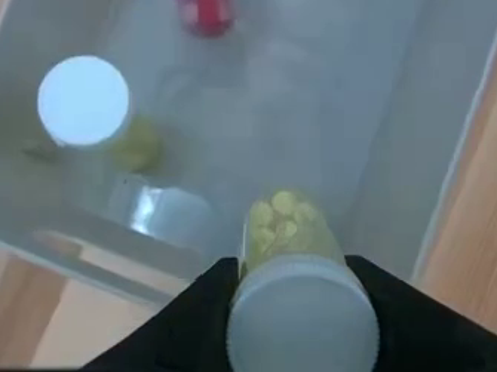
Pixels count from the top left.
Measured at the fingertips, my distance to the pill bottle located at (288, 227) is 13 millimeters.
